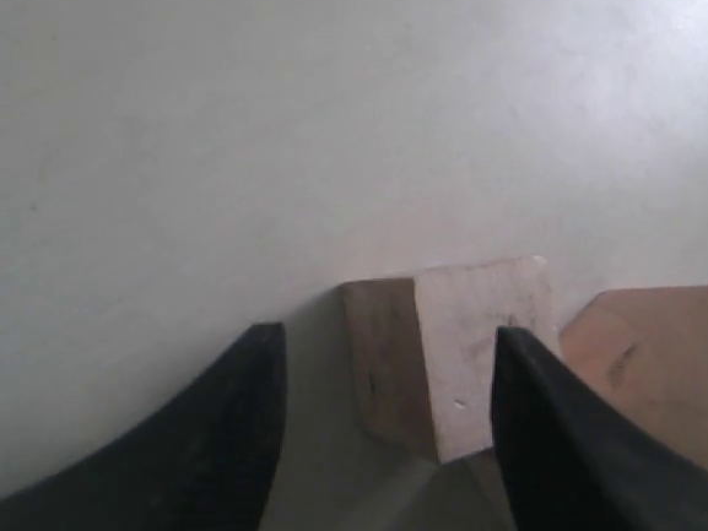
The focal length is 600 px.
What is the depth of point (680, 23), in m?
0.256
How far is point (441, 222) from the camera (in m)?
0.184
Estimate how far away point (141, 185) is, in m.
0.144
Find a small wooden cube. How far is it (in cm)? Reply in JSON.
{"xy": [421, 328], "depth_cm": 12.7}
